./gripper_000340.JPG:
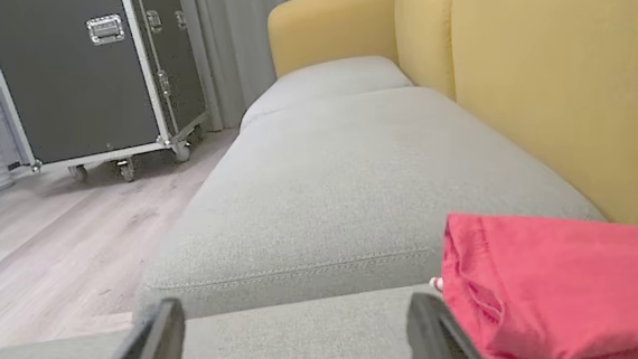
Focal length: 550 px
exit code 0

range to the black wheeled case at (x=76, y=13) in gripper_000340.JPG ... 2.5 m
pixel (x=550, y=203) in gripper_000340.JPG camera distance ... 0.6 m
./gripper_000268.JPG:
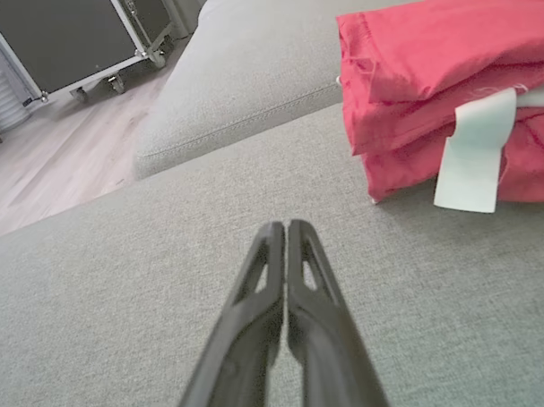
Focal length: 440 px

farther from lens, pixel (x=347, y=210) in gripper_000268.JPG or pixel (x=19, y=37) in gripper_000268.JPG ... pixel (x=19, y=37) in gripper_000268.JPG
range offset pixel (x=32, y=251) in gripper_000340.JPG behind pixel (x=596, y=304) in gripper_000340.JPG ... 1.7 m
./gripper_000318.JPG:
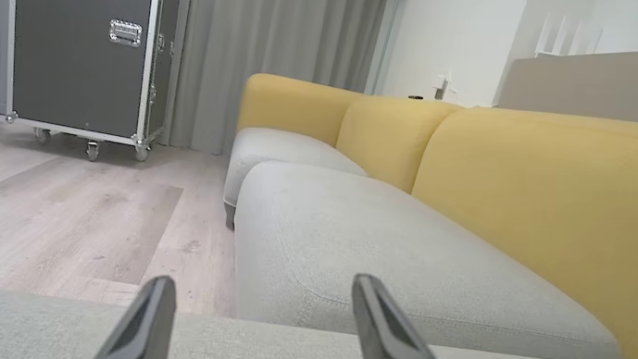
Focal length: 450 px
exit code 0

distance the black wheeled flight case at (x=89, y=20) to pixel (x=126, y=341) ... 2.6 m
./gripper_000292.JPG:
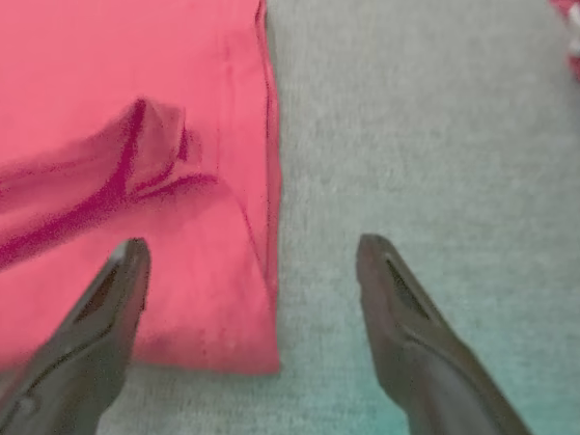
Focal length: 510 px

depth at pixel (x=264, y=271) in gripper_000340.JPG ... 0.6 m
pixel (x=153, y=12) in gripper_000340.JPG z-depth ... 2.8 m
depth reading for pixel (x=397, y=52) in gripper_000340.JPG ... 2.7 m
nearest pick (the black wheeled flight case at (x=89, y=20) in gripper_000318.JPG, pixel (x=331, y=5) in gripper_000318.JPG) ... the black wheeled flight case at (x=89, y=20) in gripper_000318.JPG
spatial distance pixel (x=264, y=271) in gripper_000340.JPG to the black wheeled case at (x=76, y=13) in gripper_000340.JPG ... 2.3 m
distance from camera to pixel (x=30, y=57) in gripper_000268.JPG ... 2.5 m
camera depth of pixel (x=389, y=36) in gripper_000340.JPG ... 2.7 m
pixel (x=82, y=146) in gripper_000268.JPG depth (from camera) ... 2.0 m
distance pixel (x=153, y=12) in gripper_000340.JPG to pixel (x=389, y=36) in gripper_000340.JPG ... 1.1 m
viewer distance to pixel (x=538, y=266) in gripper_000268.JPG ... 0.2 m
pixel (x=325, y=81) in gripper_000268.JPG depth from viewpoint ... 0.6 m
